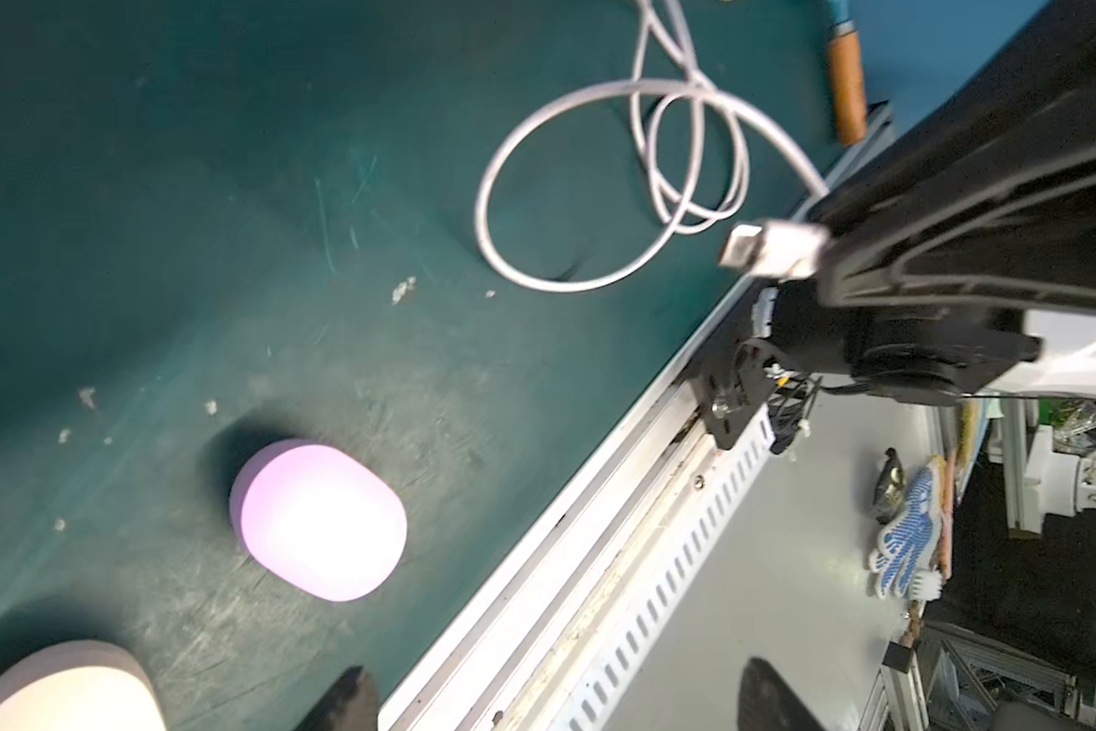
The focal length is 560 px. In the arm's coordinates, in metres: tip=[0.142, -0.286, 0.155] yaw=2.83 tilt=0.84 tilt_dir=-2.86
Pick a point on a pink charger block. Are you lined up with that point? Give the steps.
Pink charger block: at (320, 521)
Where the gripper would land, going straight down: (310, 513)
Error right in the picture ≈ 0.003 m
Error up in the picture ≈ -0.002 m
Picture right, in the arm's axes = (cos(yaw), sin(yaw)) = (cos(2.83), sin(2.83)) = (-0.952, 0.307)
Picture up, in the arm's axes = (-sin(yaw), cos(yaw)) = (-0.307, -0.952)
Move = error right × picture right + error up × picture up = 0.003 × (-0.952, 0.307) + (-0.002) × (-0.307, -0.952) = (-0.002, 0.003) m
Target = tip + move = (0.142, -0.286) + (-0.002, 0.003) = (0.140, -0.283) m
Length of the move = √((-0.002)² + 0.003²) = 0.004 m
Lined up (within 0.02 m)? 0.004 < 0.02, so yes
